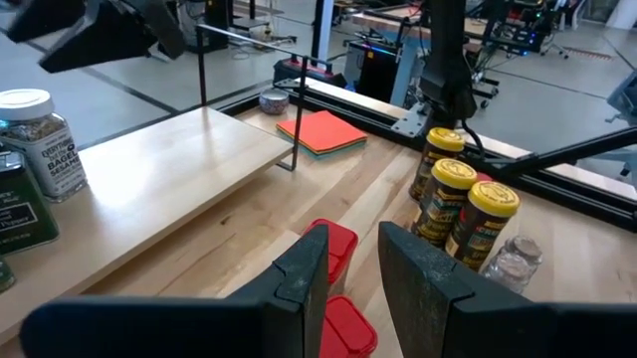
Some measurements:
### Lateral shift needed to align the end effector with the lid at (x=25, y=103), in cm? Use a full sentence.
The TCP must translate sideways to align with the lid at (x=25, y=103), by 28.6 centimetres left.

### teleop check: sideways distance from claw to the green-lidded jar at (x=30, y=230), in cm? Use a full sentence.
Compared with the fingertips, the green-lidded jar at (x=30, y=230) sits off to the side by 27.1 centimetres left.

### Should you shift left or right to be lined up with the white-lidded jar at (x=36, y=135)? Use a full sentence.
Relative to the gripper, the white-lidded jar at (x=36, y=135) is on the left.

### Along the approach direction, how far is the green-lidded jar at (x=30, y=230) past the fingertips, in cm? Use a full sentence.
The fingertips would come level with the green-lidded jar at (x=30, y=230) after a forward move of 15.6 centimetres.

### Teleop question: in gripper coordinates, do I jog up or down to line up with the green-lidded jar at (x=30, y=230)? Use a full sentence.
To aim directly at the green-lidded jar at (x=30, y=230), the end effector must shift, in its own frame, down.

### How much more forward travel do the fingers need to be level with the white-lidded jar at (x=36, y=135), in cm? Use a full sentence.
Along the tool axis, the white-lidded jar at (x=36, y=135) sits beyond the tool tip by 20.7 centimetres.

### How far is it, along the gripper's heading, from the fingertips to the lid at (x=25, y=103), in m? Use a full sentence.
Depth-wise, along the approach, the lid at (x=25, y=103) lies in front of the fingers by 0.206 metres.

